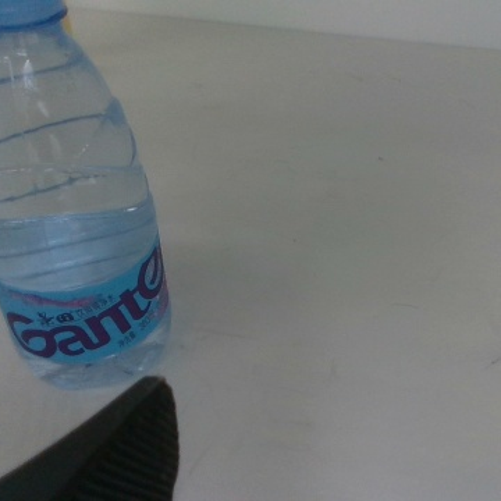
Question: Find the left/right offset of the bottle at <53, 185> relative to the tips of the gripper.
(1) 4 in left
(2) 4 in right
Answer: 1

Question: How far from the camera would you say the bottle at <53, 185> is?
(1) 8 in
(2) 16 in
Answer: 1

